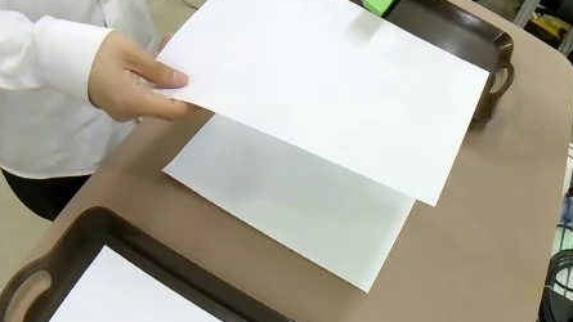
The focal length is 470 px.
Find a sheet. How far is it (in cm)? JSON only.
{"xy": [331, 214], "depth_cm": 58.8}
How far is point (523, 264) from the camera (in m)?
0.621
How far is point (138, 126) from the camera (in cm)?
58.2
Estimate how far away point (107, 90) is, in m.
0.377
